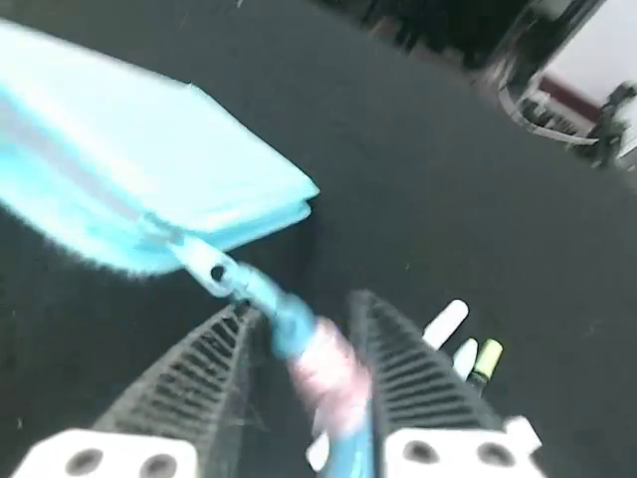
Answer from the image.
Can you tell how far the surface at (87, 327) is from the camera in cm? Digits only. 24.4
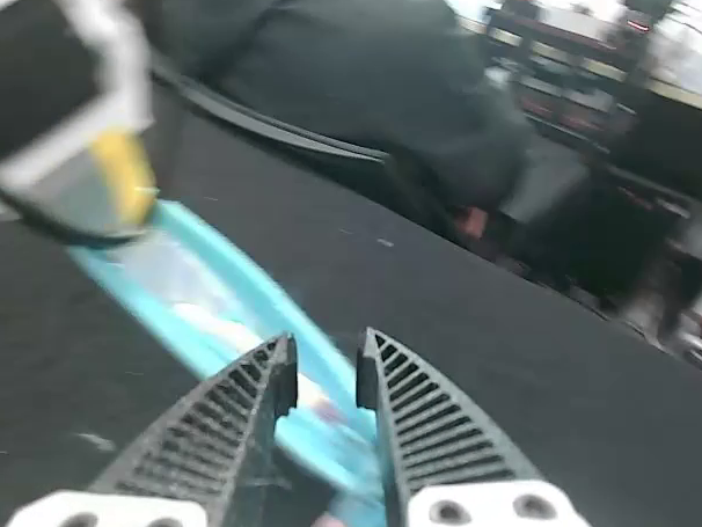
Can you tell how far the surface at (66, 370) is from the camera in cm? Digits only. 31.9
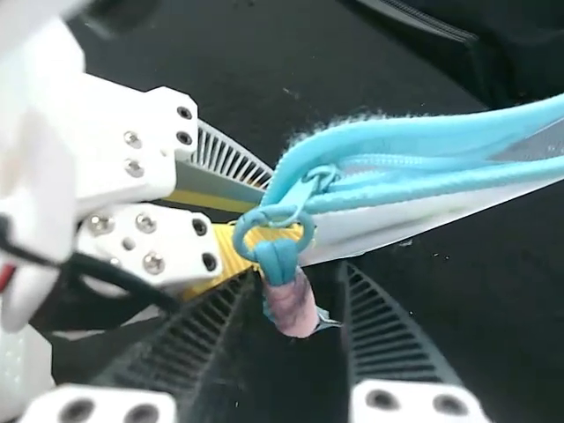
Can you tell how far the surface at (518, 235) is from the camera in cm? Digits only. 33.9
